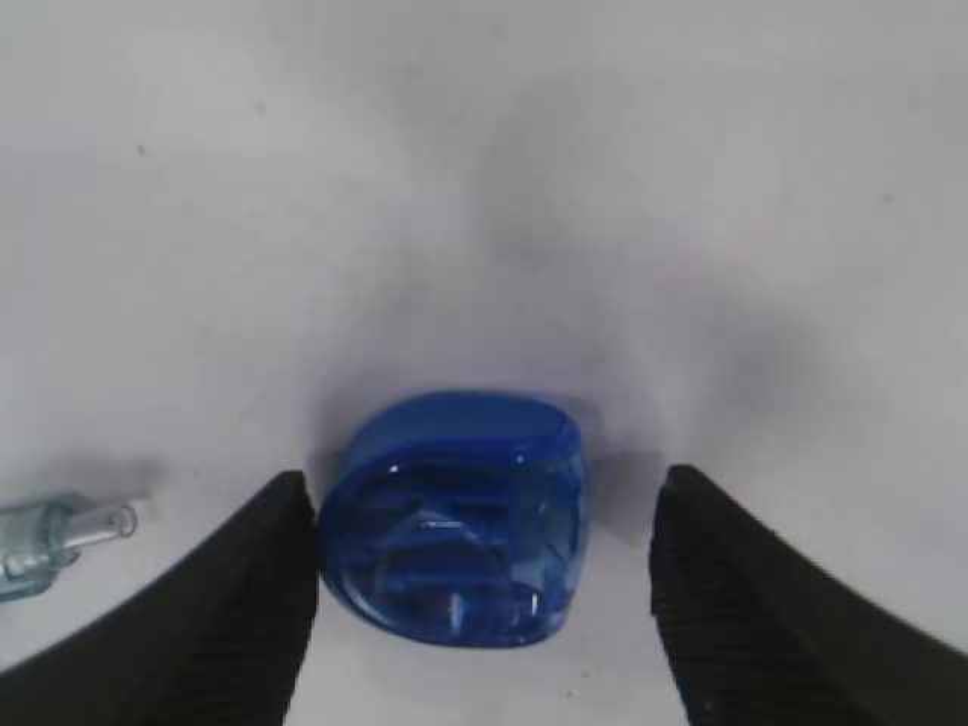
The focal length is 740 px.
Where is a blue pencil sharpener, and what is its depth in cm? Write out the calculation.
Pixel: (456, 519)
Edge pixels: (318, 519), (586, 519)
Span in the image = 586 − 318 = 268 px
True span ≈ 4.0 cm
Depth = focal length × true span ÷ span in the image = 740 × 4.0 ÷ 268 = 11.0 cm
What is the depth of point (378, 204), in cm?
11.0
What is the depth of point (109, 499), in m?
0.13
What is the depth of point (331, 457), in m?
0.12
